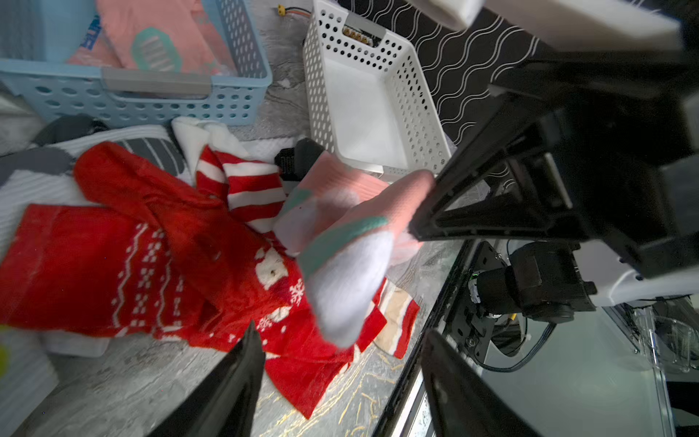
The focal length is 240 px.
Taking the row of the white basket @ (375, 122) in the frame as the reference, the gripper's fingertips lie below it.
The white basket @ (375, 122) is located 16.6 inches from the end effector's fingertips.
